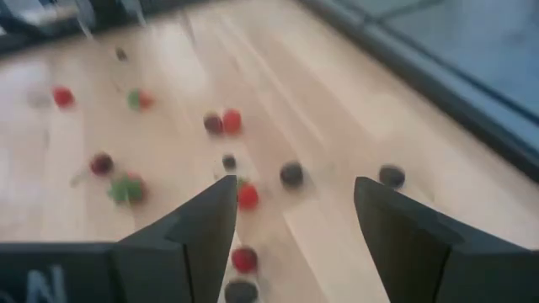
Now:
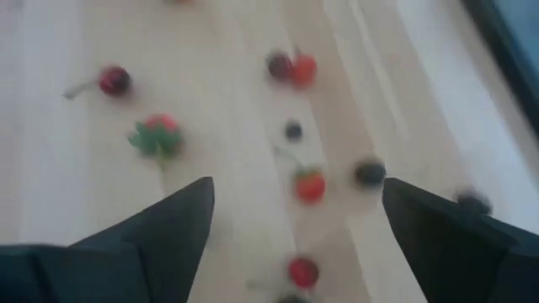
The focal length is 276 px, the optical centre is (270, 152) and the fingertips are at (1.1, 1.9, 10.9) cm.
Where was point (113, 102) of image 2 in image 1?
[101, 179]
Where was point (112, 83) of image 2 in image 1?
[98, 164]
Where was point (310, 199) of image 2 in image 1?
[249, 206]
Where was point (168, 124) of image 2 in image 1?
[131, 176]
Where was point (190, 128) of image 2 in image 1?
[153, 180]
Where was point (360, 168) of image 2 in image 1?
[282, 172]
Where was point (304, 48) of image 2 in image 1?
[233, 108]
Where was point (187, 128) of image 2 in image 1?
[151, 180]
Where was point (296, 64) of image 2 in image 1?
[224, 118]
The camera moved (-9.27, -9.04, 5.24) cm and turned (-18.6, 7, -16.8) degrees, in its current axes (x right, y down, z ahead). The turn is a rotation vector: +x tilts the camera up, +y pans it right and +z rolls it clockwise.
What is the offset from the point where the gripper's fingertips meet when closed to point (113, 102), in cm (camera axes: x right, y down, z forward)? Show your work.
In image 1: (101, 179)
Lens distortion: small
Without the rotation = (101, 179) rotated by (18.6, -7, 16.8) degrees = (53, 24)
Shift in y = 24 - 102 = -78 px
Pixels from centre = 24 - 152 = -128 px
Depth = (focal length × move down - pixels from centre × move ahead) / shift = (276 × (-9.04) - (-128) × 5.24) / (-78) = (-2495.04 - (-670.72)) / (-78) = -1824.32 / (-78) = 23.4 cm
Right of the camera = (x - centre x) × depth / focal length = (113 - 270) × 23.4 / 276 = -13.3 cm
Down from the camera = (y - centre y) × depth / focal length = (102 - 152) × 23.4 / 276 = -4.2 cm
Offset = (right, down, depth) - fingertips = (-13.3, -4.2, 23.4) - (1.1, 1.9, 10.9) = (-14.4, -6.1, 12.5) cm
Between the fingers? no
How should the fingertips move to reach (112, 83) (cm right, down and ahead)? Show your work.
In image 1: (98, 164)
Lens distortion: small
Without the rotation = (98, 164) rotated by (18.6, -7, 16.8) degrees = (51, 4)
Shift in y = 4 - 83 = -79 px
Pixels from centre = 4 - 152 = -148 px
Depth = (focal length × move down - pixels from centre × move ahead) / shift = (276 × (-9.04) - (-148) × 5.24) / (-79) = (-2495.04 - (-775.52)) / (-79) = -1719.52 / (-79) = 21.8 cm
Right of the camera = (x - centre x) × depth / focal length = (112 - 270) × 21.8 / 276 = -12.5 cm
Down from the camera = (y - centre y) × depth / focal length = (83 - 152) × 21.8 / 276 = -5.5 cm
Offset = (right, down, depth) - fingertips = (-12.5, -5.5, 21.8) - (1.1, 1.9, 10.9) = (-13.6, -7.4, 10.9) cm
Between the fingers? no
